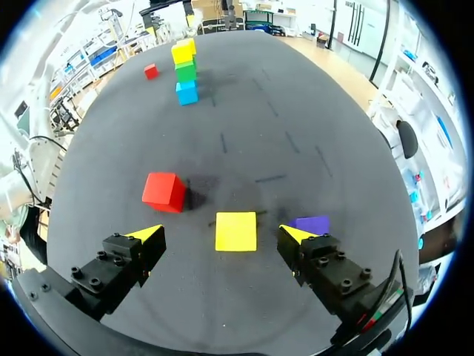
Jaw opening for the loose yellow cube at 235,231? 1.2 inches
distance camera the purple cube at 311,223 4.2 inches
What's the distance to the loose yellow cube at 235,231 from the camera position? 4.3 inches
